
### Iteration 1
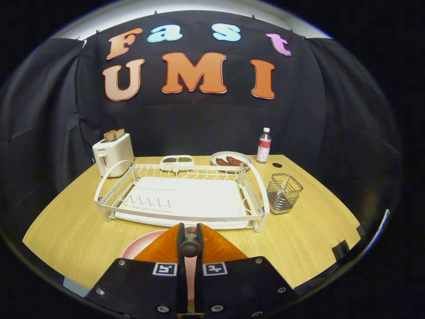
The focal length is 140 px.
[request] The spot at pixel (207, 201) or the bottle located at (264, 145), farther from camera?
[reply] Probably the bottle located at (264, 145).
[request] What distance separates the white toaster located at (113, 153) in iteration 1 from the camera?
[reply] 44 cm.

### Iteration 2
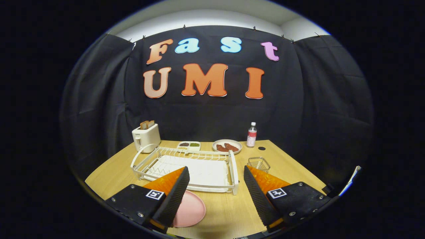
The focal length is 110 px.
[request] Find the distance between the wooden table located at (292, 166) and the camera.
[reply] The depth is 44 cm.
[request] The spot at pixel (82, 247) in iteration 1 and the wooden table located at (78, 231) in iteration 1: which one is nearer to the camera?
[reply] The spot at pixel (82, 247) in iteration 1 is closest.
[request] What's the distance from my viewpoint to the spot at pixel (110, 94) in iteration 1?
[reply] It's about 60 cm away.
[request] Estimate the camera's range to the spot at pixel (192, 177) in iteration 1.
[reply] That's 52 cm.
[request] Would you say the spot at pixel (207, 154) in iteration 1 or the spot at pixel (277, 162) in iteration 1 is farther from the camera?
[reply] Probably the spot at pixel (207, 154) in iteration 1.
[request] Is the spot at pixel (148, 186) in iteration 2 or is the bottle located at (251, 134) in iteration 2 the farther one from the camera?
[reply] The bottle located at (251, 134) in iteration 2.
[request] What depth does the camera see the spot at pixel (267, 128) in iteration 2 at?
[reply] The depth is 86 cm.
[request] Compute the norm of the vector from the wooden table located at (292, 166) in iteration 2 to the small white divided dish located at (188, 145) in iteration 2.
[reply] About 65 cm apart.
